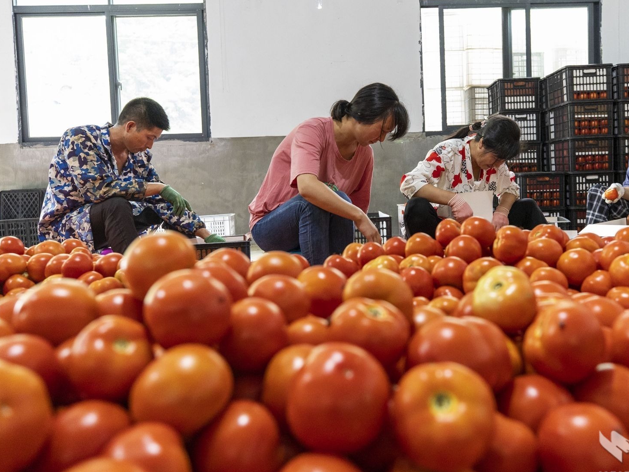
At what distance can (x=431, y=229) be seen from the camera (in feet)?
9.91

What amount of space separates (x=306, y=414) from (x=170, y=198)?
9.07ft

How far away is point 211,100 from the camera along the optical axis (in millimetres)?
6583

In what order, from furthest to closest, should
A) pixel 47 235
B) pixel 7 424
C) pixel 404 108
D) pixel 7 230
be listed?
pixel 7 230 → pixel 47 235 → pixel 404 108 → pixel 7 424

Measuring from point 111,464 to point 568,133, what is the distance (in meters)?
5.93

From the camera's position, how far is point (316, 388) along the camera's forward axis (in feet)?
1.74

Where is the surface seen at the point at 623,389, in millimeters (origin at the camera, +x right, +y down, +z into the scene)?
(339, 169, 624)

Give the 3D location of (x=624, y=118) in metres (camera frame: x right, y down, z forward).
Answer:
(3.00, -1.14, 5.53)

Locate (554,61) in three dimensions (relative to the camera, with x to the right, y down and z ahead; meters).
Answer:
(2.78, -2.03, 6.66)

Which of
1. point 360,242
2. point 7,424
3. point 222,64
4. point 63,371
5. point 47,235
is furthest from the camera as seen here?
point 222,64

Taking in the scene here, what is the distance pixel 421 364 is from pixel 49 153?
6768 mm

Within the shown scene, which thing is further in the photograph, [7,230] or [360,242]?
[7,230]

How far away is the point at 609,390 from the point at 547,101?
609cm

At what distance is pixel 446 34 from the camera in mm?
6642

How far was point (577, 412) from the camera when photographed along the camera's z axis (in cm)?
58

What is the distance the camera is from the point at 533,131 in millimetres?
6142

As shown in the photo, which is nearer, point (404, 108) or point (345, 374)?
point (345, 374)

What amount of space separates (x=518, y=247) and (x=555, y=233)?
205mm

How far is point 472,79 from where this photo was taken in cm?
672

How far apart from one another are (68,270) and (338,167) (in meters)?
1.56

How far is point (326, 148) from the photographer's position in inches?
108

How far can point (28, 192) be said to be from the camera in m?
6.49

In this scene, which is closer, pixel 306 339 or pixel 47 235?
pixel 306 339
